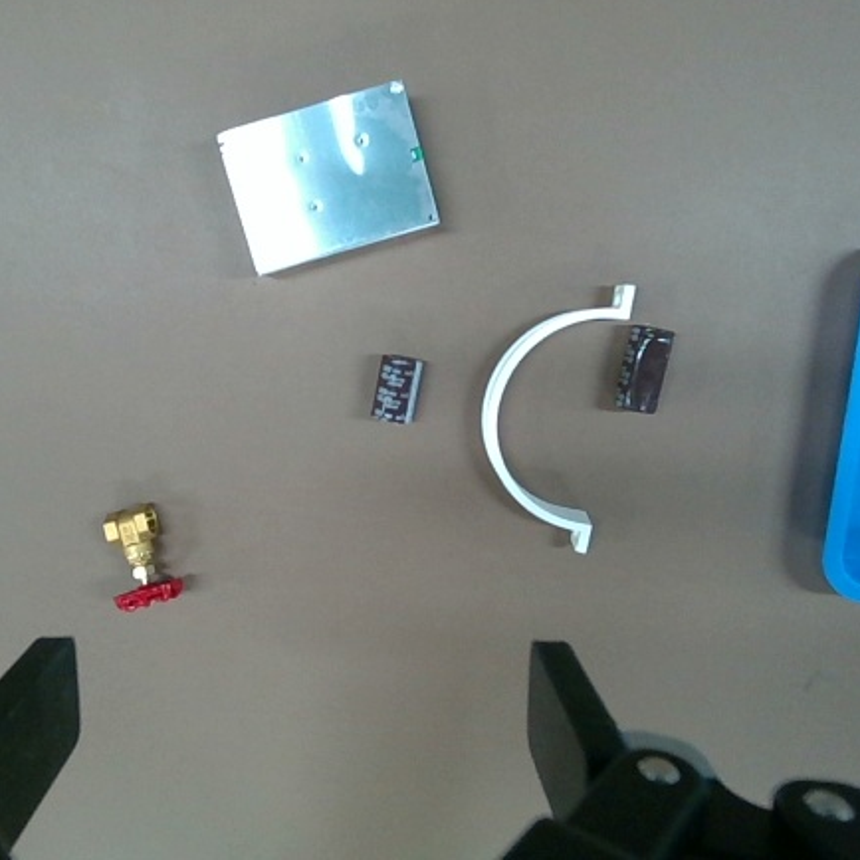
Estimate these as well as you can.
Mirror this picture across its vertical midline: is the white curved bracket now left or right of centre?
left
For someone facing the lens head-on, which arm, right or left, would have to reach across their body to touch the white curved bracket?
right
